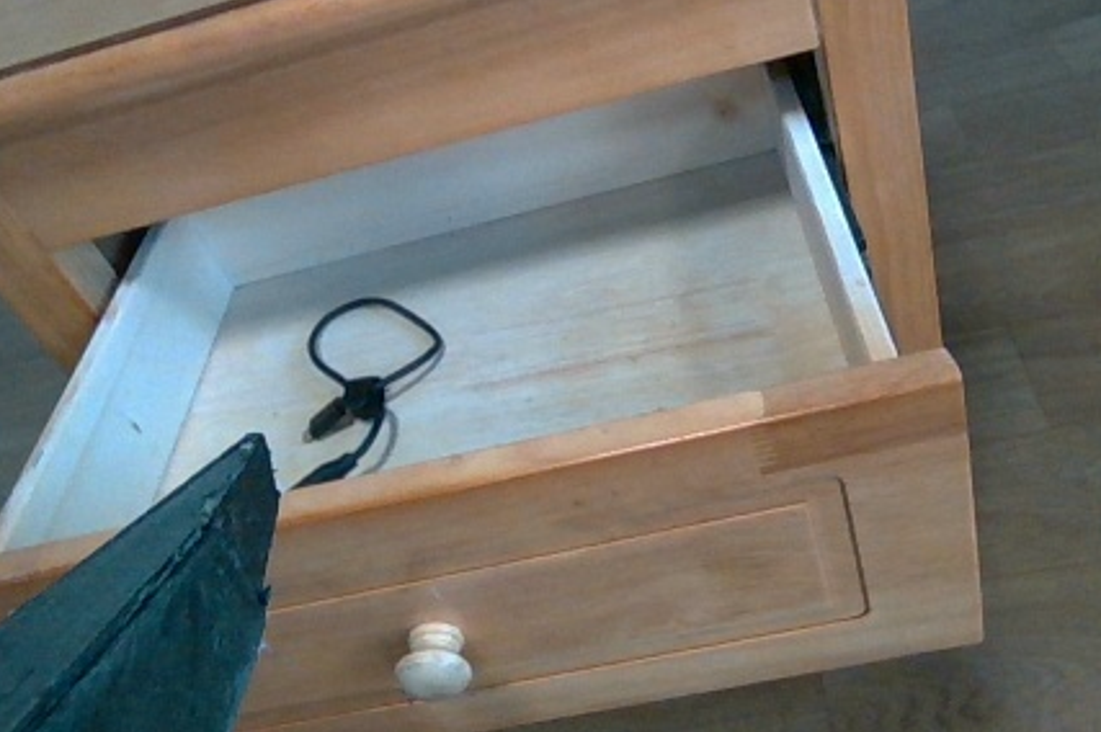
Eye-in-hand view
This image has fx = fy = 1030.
How wide does the hand have to open to take the round knob seen at x=431, y=655? A rough figure will do.
Approximately 2 centimetres.

If I'm looking through this camera, how far away is the round knob seen at x=431, y=655? A rough figure will do.
Approximately 33 centimetres.

